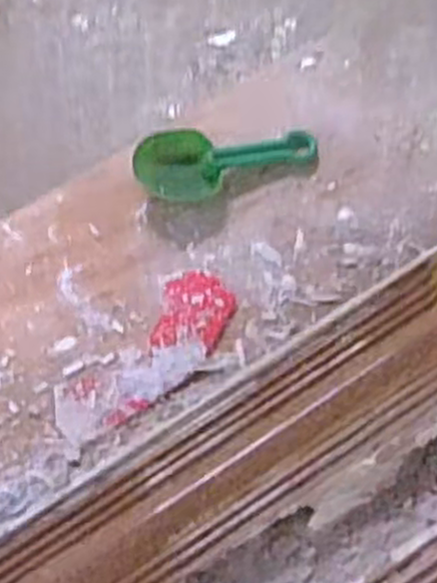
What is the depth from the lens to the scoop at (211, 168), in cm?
77.2
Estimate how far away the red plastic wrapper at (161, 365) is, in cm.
73.9
